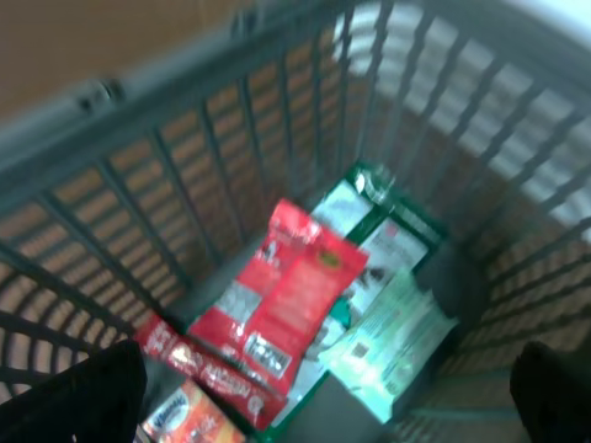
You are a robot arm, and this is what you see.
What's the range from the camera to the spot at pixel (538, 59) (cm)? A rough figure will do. 27cm.
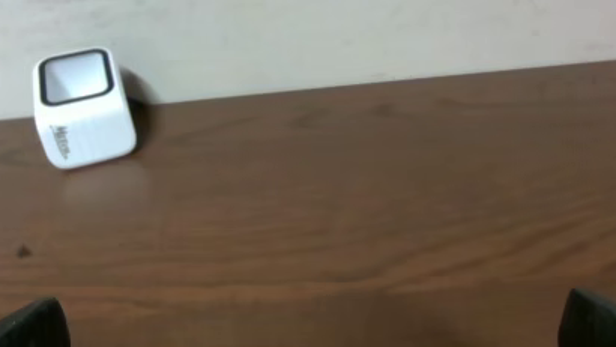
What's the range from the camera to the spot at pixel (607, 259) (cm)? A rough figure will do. 32cm.
